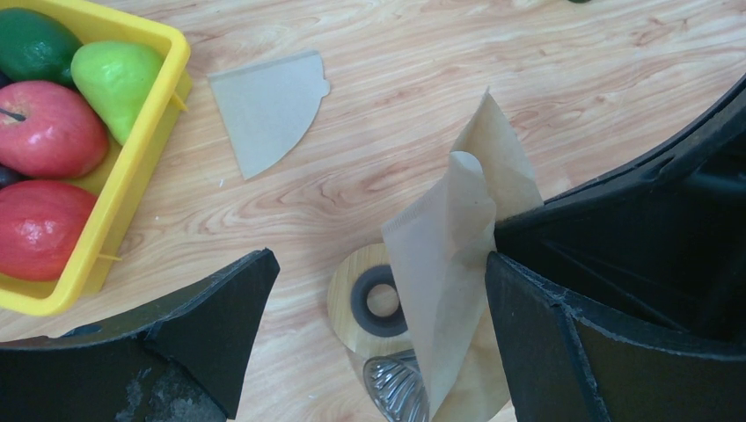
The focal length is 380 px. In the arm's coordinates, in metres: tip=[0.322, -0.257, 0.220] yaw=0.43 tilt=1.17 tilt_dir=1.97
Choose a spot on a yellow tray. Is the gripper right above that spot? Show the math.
Yellow tray: at (97, 22)
Spot straight below the gripper: (358, 292)
Error right in the picture ≈ -0.232 m
Error up in the picture ≈ 0.219 m
Picture right, in the arm's axes = (cos(yaw), sin(yaw)) = (cos(0.43), sin(0.43)) = (0.909, 0.417)
Picture up, in the arm's axes = (-sin(yaw), cos(yaw)) = (-0.417, 0.909)
Move = error right × picture right + error up × picture up = -0.232 × (0.909, 0.417) + 0.219 × (-0.417, 0.909) = (-0.302, 0.102) m
Target = tip + move = (0.322, -0.257) + (-0.302, 0.102) = (0.020, -0.155) m
Length of the move = √((-0.302)² + 0.102²) = 0.319 m
Lined up (within 0.02 m)? 0.319 ≥ 0.02, so no
